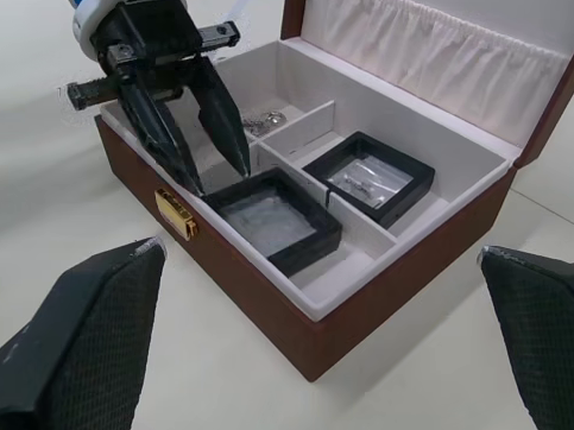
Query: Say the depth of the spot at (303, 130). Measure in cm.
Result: Depth: 35.9 centimeters.
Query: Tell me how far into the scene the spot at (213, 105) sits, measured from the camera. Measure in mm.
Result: 289 millimeters, roughly.
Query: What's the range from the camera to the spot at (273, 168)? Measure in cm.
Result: I'd estimate 32.4 centimeters.
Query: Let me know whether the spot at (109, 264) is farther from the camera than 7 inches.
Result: nope
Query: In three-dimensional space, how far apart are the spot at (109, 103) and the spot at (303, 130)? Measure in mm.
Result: 141 millimeters
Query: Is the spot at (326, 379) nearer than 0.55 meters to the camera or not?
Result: yep
